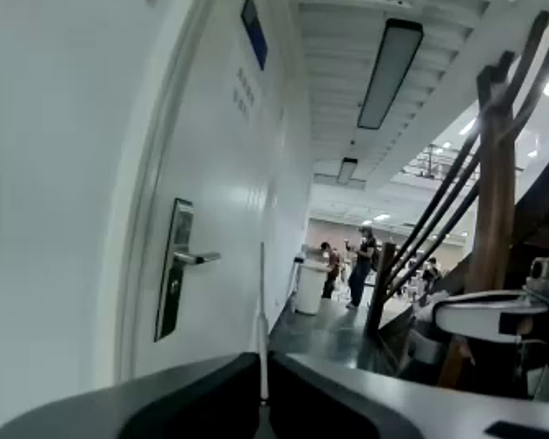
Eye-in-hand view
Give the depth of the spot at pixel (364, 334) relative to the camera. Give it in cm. Its depth is about 280.5 cm.
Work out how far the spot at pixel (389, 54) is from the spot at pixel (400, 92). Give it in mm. Straight line: 1005 mm.
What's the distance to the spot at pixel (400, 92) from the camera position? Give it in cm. About 212.4 cm from the camera.
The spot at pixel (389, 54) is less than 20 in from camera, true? No.
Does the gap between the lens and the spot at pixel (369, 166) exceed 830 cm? No.
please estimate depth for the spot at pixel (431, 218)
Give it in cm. About 215.3 cm.
